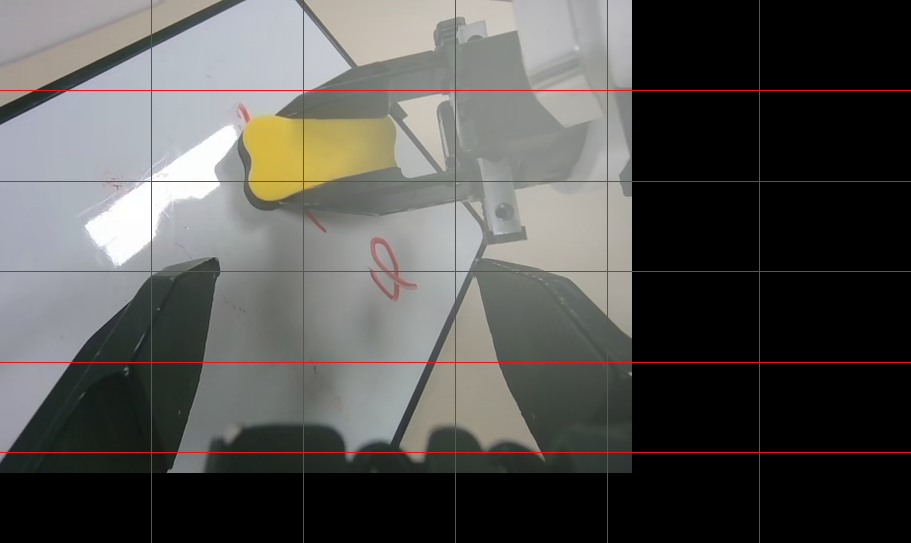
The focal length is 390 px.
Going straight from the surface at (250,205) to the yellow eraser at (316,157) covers 0.036m.
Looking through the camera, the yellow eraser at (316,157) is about 0.156m away.
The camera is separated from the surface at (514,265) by 0.092m.
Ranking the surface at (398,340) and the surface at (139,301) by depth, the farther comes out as the surface at (398,340).
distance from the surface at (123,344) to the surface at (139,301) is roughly 0.010m
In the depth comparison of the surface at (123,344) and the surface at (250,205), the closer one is the surface at (123,344).
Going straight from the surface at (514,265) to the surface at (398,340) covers 0.107m.
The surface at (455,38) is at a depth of 0.150m.
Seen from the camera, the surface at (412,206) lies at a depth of 0.155m.
